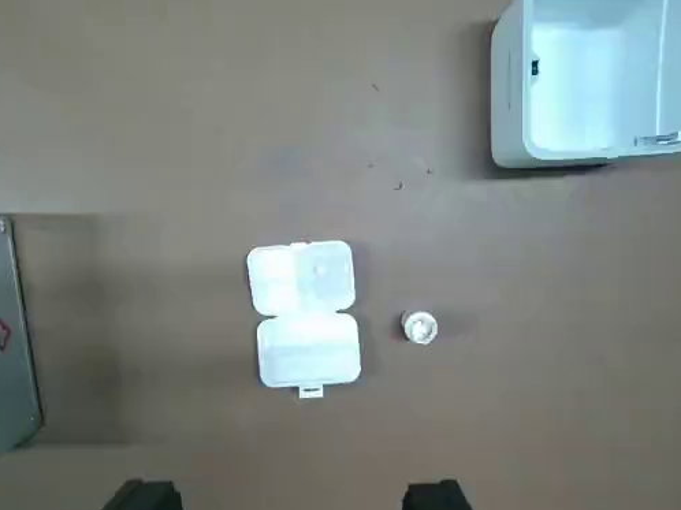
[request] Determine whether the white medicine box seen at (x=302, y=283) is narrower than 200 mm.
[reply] Yes.
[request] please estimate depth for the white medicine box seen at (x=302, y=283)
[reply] The z-distance from the camera to the white medicine box seen at (x=302, y=283) is 56.5 cm.
